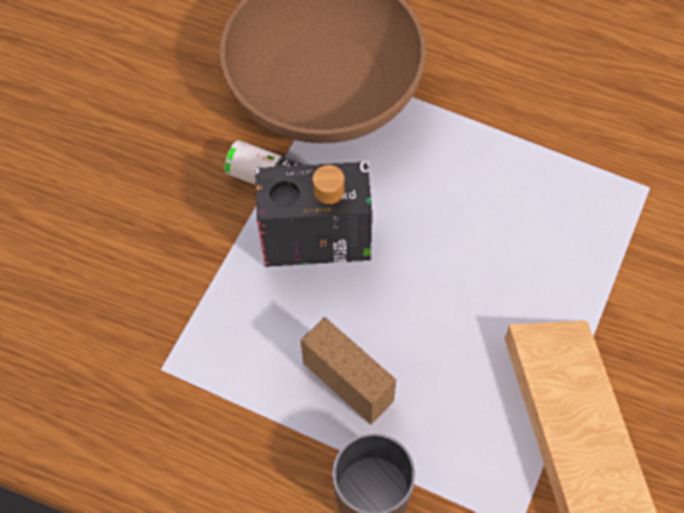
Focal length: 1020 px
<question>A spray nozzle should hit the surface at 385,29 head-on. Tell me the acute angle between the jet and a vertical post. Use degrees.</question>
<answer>Approximately 49 degrees</answer>
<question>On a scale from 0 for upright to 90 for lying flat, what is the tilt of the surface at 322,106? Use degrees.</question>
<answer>Approximately 90 degrees</answer>
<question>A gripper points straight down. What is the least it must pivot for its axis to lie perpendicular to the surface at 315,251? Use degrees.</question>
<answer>Approximately 90 degrees</answer>
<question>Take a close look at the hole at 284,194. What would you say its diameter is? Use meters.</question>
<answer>Approximately 0.020 meters</answer>
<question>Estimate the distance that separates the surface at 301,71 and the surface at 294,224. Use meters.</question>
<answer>Approximately 0.171 meters</answer>
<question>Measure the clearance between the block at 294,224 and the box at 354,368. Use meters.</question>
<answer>Approximately 0.059 meters</answer>
